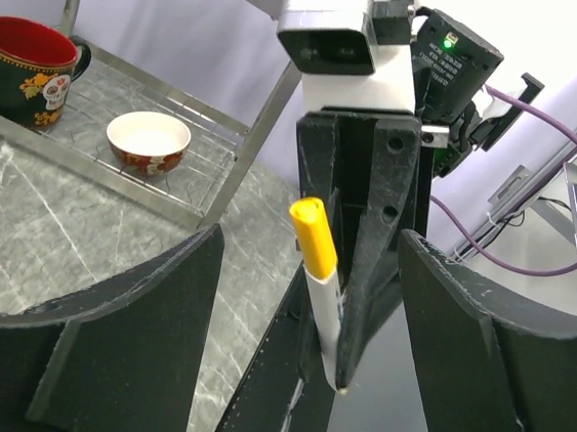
jaw tip to the yellow cap distance	1.4 cm
